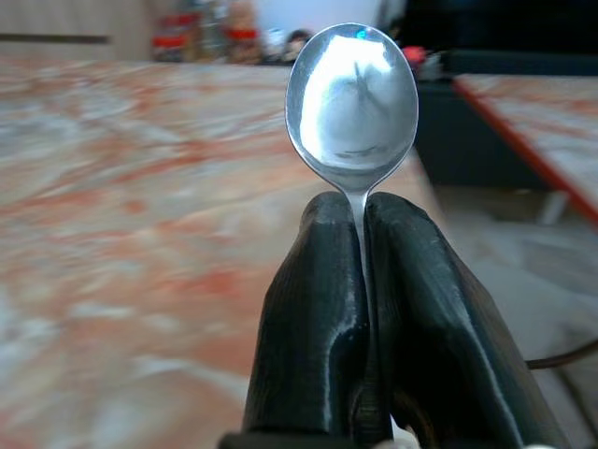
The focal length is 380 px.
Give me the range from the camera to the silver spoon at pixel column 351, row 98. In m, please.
0.116 m.
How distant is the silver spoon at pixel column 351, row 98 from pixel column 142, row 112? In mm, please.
489 mm.
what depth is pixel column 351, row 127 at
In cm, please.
11.6 cm.
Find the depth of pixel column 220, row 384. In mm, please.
196 mm.
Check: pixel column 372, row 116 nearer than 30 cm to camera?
Yes.
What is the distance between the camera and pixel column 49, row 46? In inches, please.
41.1 in.
